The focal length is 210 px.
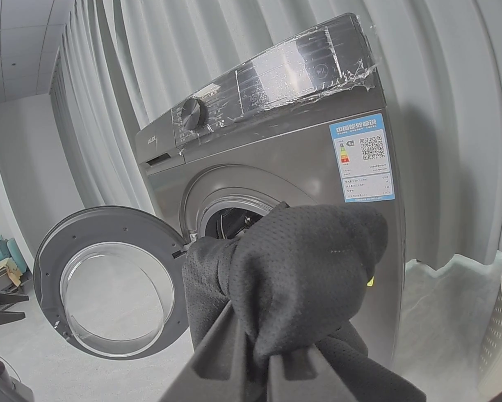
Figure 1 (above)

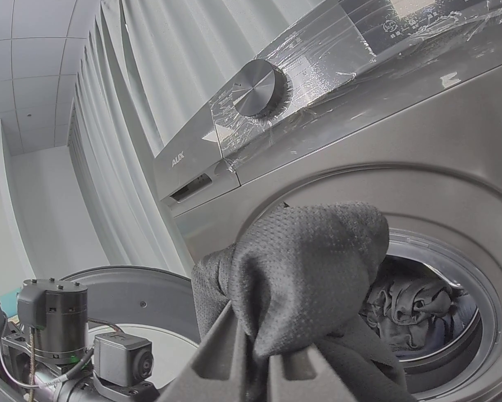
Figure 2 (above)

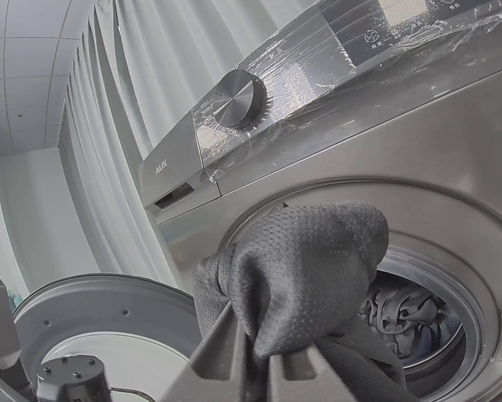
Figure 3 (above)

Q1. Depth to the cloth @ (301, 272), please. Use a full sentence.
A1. From where the picture was taken, the cloth @ (301, 272) is about 56 mm away.

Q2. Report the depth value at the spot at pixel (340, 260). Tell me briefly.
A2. The spot at pixel (340, 260) sits 61 mm from the camera.

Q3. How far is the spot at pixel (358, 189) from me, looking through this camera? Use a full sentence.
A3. From the viewpoint of this photo, the spot at pixel (358, 189) is 174 mm away.

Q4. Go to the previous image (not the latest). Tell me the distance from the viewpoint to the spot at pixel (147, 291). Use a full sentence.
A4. The camera is separated from the spot at pixel (147, 291) by 288 mm.

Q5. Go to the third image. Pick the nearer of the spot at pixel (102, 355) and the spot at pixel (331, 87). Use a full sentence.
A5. Between the spot at pixel (102, 355) and the spot at pixel (331, 87), the lens is nearest to the spot at pixel (331, 87).

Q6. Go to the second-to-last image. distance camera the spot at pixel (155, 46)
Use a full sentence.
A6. The range from the camera to the spot at pixel (155, 46) is 1060 mm.

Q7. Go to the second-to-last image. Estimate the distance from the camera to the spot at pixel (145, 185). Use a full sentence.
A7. The distance between the camera and the spot at pixel (145, 185) comes out to 1353 mm.

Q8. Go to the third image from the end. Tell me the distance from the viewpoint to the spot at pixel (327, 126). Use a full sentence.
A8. The camera is separated from the spot at pixel (327, 126) by 256 mm.

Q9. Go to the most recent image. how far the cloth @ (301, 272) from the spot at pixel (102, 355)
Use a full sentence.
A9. The Euclidean distance from the cloth @ (301, 272) to the spot at pixel (102, 355) measures 379 mm.

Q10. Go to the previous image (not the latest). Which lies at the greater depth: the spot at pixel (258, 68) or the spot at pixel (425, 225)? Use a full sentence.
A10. Ranking the spot at pixel (258, 68) and the spot at pixel (425, 225) by depth, the farther comes out as the spot at pixel (258, 68).

